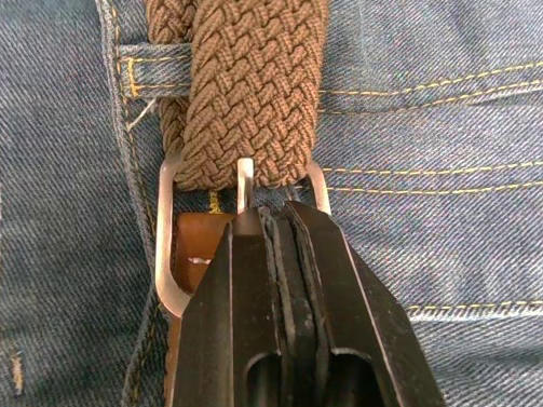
Roughly how far is the surface at (537, 214) from the surface at (484, 214) in the actual scene in centimetres?
1.6 centimeters
Tell me how far into the scene the surface at (60, 204) sits, measured from the camera.
A) 6.9 centimeters
B) 15.1 centimeters
C) 10.2 centimeters
D) 4.6 centimeters
C) 10.2 centimeters
Estimate depth: the surface at (484, 214).
A) 12.2 centimeters
B) 24.0 centimeters
C) 47.2 centimeters
D) 92.9 centimeters
A) 12.2 centimeters
Given 5 centimeters, is the surface at (465, 338) nearer the camera than that?
A) No
B) Yes
A) No
how far between the surface at (465, 338) and the surface at (371, 258)
(in centimetres)
3.2 centimeters
Give me the depth of the surface at (505, 389).
A) 11.0 centimeters
B) 18.4 centimeters
C) 6.6 centimeters
D) 4.0 centimeters
A) 11.0 centimeters
From the viewpoint of this shot, is the surface at (371, 258) under 5 centimeters away?
A) No
B) Yes
A) No
